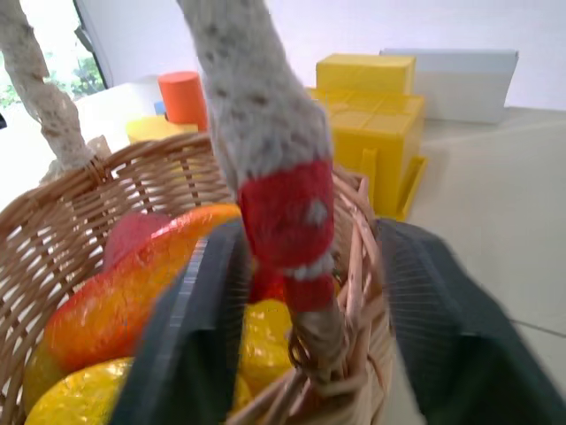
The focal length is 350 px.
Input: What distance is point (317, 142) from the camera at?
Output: 0.065 metres
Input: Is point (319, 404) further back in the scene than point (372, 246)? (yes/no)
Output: no
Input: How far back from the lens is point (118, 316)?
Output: 0.158 metres
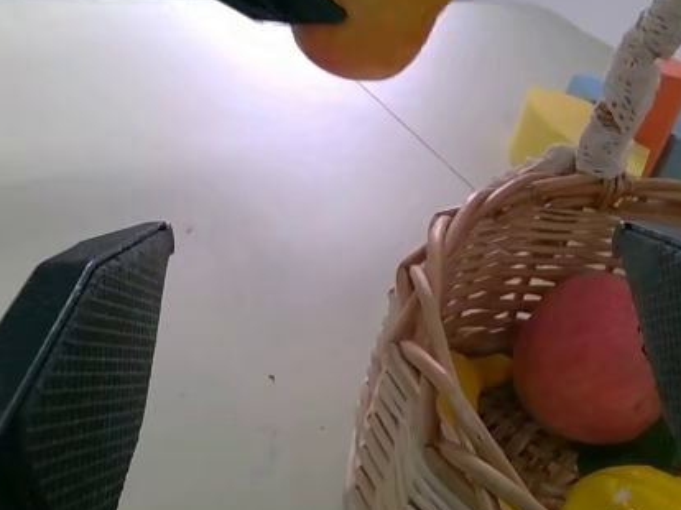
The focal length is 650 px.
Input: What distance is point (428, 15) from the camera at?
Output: 0.222 metres
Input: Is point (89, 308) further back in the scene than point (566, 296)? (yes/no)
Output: no
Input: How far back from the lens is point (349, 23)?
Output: 0.221 metres
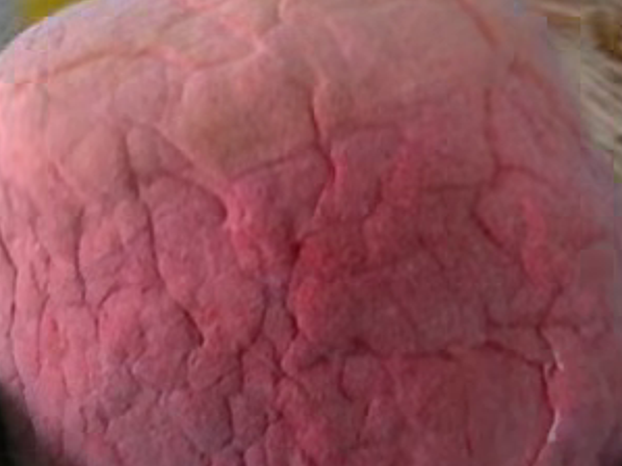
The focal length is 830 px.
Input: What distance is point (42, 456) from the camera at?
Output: 0.065 metres
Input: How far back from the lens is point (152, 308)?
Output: 0.059 metres
